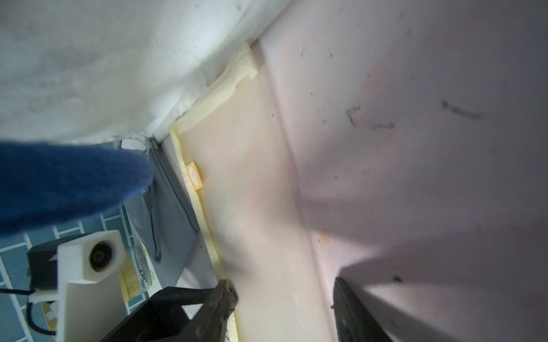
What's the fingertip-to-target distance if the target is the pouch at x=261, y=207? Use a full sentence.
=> The distance separating the pouch at x=261, y=207 from the fingertips is 41mm.
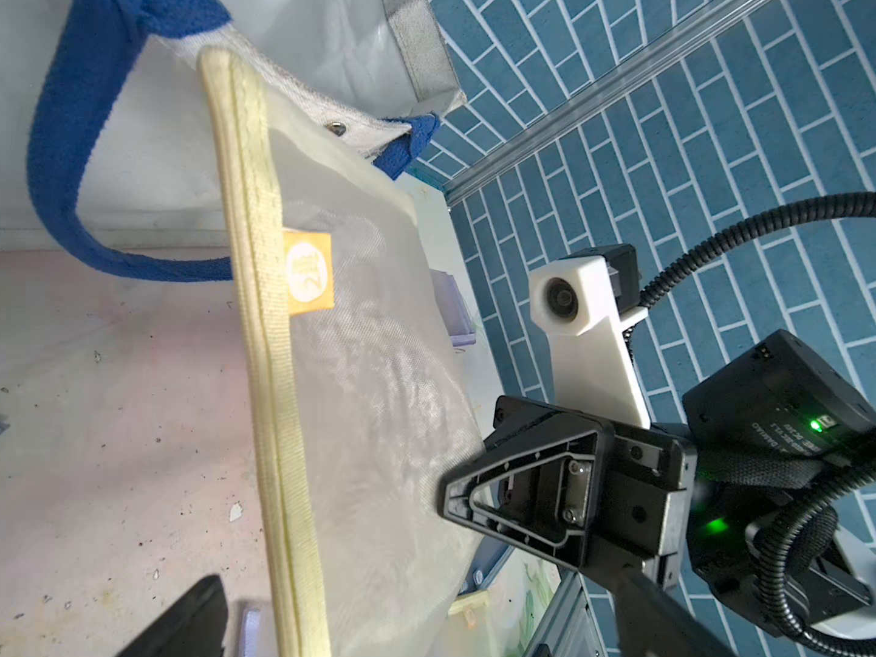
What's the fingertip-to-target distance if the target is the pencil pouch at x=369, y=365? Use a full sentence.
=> The distance separating the pencil pouch at x=369, y=365 from the fingertips is 67mm.
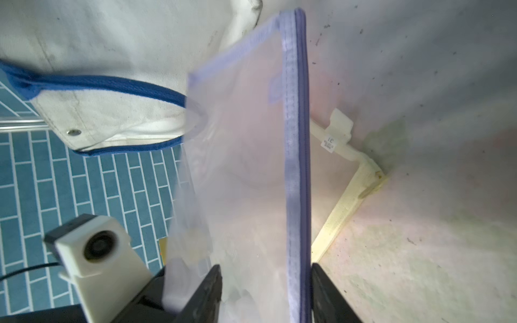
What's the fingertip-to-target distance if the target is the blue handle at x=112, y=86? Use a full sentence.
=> The distance separating the blue handle at x=112, y=86 from the fingertips is 206mm.
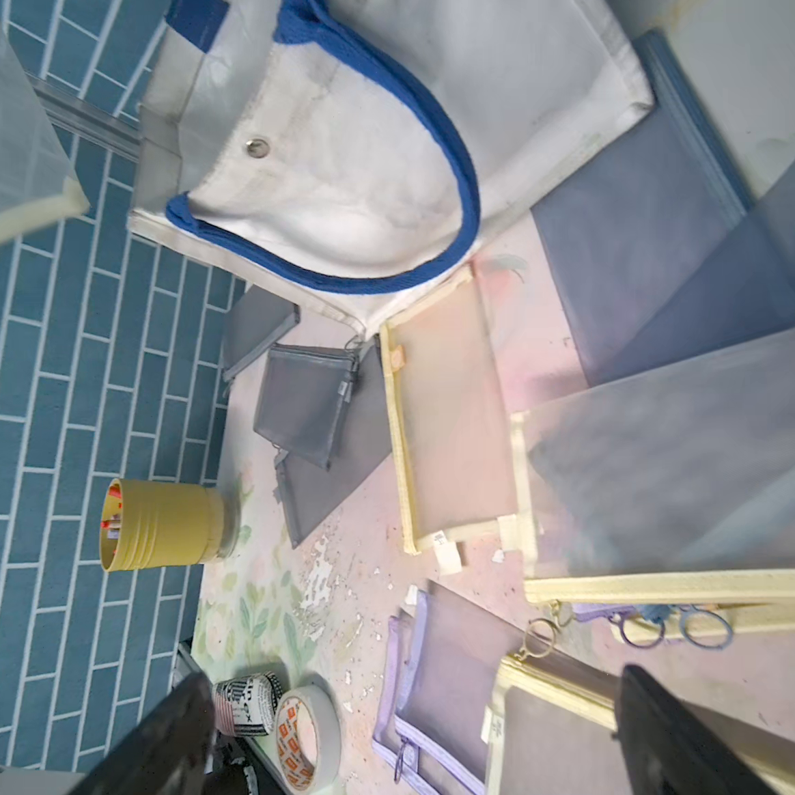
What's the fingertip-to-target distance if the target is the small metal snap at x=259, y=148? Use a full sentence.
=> The distance separating the small metal snap at x=259, y=148 from the fingertips is 260mm.
